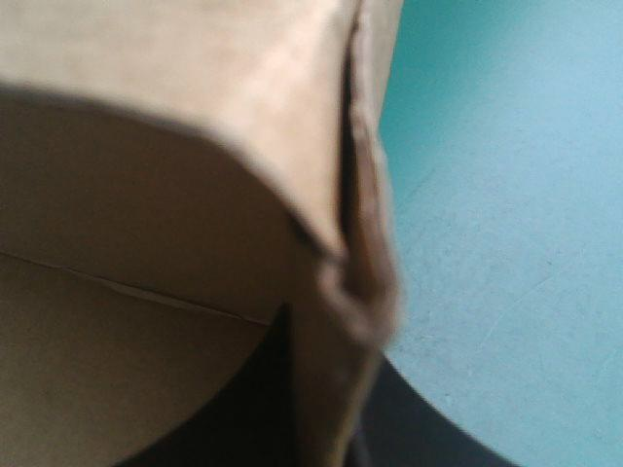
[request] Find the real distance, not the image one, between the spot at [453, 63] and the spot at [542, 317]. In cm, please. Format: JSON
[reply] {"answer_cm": 19.2}
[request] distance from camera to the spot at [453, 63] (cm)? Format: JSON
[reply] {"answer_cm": 34.7}
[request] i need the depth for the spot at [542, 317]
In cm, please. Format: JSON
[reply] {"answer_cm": 23.8}
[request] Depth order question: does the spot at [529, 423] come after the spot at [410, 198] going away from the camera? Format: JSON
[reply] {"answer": false}
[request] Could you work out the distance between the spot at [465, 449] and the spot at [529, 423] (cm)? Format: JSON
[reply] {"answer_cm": 17.6}
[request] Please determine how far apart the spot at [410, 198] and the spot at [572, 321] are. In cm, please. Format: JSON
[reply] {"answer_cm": 10.2}
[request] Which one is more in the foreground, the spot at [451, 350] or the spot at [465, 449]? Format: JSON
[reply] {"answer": "spot at [465, 449]"}
